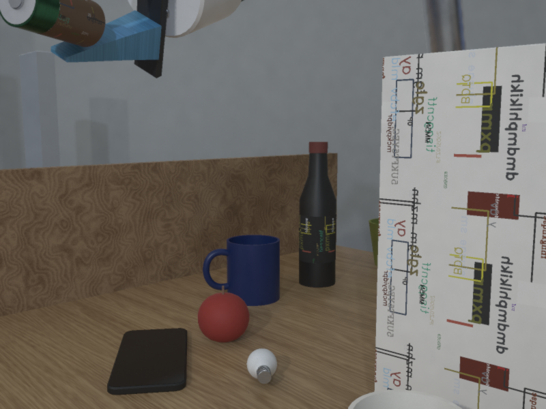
Tell me which of the phone at <150, 362> and the bottle at <317, 223> is more distant from the lens.
Answer:
bottle
Tell me which of the mug at <249, 268> and the bulb at <262, 365> is more distant from the lens.
Answer:
mug
Tell me which of pixel <373, 226> and pixel <498, 242> is more distant from the lens.
Answer:
pixel <373, 226>
